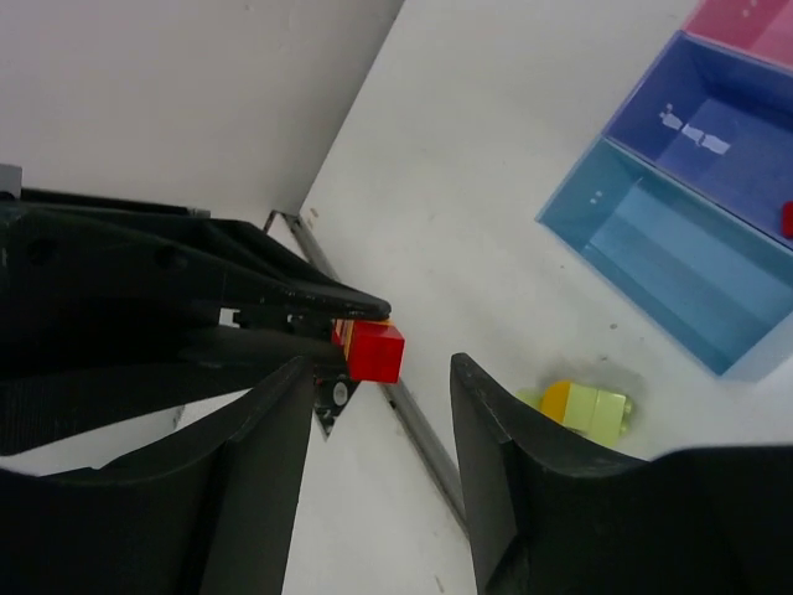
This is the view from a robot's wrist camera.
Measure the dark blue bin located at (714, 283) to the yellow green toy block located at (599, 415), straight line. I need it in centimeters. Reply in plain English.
Just about 12.1 centimeters.
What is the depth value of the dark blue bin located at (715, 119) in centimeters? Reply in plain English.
I'd say 34.9 centimeters.
